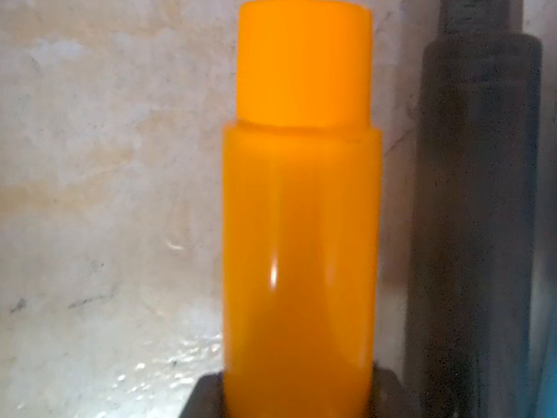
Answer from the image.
### Hey, which is nearer the camera, the spot at (x=526, y=40) or the spot at (x=9, y=401)?
the spot at (x=526, y=40)

### Compute the depth of the spot at (x=147, y=213) in camera coordinates.
5.4 inches

### Please compare the spot at (x=359, y=159) and the spot at (x=438, y=142) and say which is nearer to the camera.
the spot at (x=359, y=159)

